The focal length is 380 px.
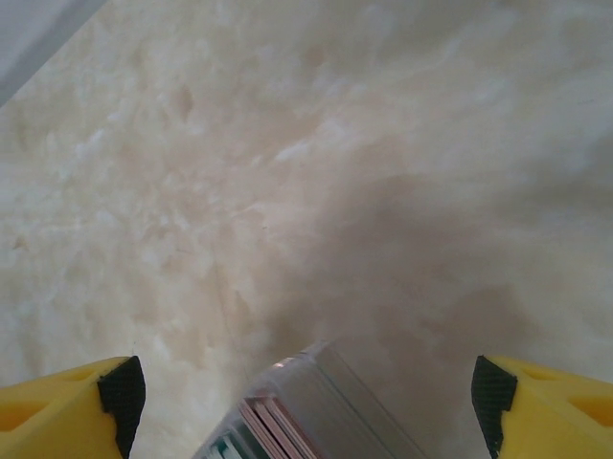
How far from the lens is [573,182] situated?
119 mm

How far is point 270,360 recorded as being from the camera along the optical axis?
0.189 metres

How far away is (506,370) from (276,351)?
0.125 m

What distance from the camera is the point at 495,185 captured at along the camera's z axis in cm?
13.1

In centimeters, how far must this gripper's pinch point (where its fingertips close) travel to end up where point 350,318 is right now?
7.3

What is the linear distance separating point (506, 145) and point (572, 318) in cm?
6.2

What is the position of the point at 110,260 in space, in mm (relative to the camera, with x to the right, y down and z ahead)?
(-131, 18, 250)

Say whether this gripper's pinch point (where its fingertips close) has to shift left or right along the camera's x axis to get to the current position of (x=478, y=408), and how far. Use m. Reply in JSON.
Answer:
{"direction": "right", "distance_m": 0.042}

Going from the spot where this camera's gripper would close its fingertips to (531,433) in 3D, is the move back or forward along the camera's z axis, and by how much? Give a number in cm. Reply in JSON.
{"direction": "back", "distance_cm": 2.2}

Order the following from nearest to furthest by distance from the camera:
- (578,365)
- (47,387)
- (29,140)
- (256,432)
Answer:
(47,387)
(256,432)
(578,365)
(29,140)

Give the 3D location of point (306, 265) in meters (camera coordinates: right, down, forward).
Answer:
(0.000, 0.014, 0.173)

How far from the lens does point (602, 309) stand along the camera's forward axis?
0.118m

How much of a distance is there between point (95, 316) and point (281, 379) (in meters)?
0.216

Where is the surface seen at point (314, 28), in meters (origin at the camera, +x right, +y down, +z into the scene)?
(0.003, -0.087, 0.159)

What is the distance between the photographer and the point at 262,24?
17.2 cm

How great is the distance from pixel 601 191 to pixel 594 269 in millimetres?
25

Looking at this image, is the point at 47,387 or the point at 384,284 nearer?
the point at 47,387

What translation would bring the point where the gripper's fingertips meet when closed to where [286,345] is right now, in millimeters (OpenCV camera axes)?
(-10, 19, 89)

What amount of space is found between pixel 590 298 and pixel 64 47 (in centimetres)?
32.5

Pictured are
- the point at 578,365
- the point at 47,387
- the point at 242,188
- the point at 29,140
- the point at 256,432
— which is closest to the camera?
the point at 47,387

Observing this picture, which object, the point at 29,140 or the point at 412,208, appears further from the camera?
the point at 29,140

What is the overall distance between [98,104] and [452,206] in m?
0.226

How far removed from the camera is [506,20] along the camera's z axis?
124mm

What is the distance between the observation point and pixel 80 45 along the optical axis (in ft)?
0.801

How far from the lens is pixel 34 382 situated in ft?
0.252

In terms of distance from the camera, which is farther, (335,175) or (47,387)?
(335,175)

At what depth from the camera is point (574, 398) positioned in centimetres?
7.0
